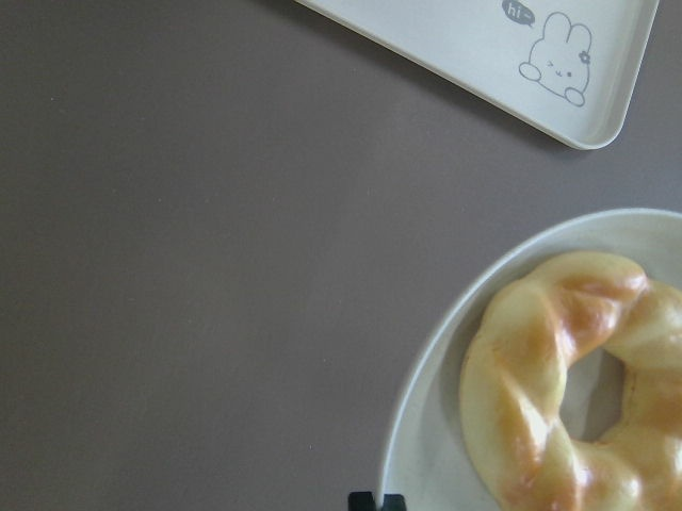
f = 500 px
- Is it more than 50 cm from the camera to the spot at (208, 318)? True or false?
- False.
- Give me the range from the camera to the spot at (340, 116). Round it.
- 32 cm.
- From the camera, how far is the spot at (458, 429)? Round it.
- 18 cm.
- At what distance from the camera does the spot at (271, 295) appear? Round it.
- 31 cm.
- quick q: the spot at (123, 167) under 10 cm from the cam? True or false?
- False.
